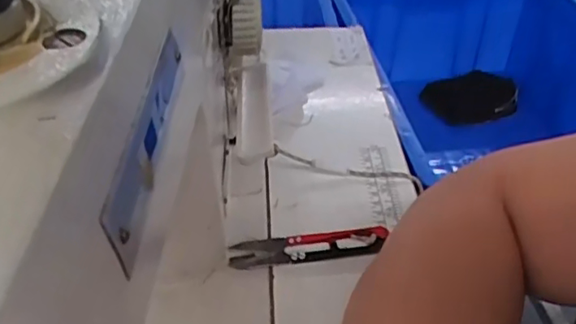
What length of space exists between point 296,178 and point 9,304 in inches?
13.75

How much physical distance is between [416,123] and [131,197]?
727 mm

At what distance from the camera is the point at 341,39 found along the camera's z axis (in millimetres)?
631

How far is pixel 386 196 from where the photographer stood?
0.440 m

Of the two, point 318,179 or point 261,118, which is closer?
point 261,118

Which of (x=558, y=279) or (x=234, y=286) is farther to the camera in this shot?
(x=234, y=286)

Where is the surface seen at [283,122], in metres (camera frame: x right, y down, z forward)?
(-0.004, -0.035, 0.506)

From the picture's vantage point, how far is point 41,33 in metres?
0.162

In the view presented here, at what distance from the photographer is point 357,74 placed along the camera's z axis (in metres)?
0.583

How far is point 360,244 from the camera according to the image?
39.6cm

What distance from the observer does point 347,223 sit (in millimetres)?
432

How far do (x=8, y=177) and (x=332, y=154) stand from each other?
509 millimetres

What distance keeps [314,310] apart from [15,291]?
0.874 feet

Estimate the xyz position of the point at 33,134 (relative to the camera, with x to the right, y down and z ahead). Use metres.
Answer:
(-0.060, -0.006, 0.135)

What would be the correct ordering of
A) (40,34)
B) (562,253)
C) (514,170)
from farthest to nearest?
(514,170) → (562,253) → (40,34)

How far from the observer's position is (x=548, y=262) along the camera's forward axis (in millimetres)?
303

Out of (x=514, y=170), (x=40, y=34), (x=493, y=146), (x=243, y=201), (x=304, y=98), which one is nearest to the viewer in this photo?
(x=40, y=34)

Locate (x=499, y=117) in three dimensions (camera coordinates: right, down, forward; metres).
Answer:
(0.369, -0.078, 1.023)

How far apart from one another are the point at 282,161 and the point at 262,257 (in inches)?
3.77

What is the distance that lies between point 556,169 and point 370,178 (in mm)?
153

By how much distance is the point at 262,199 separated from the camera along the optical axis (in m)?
0.440

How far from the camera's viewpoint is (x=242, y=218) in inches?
16.70

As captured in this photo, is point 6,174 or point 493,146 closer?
point 6,174
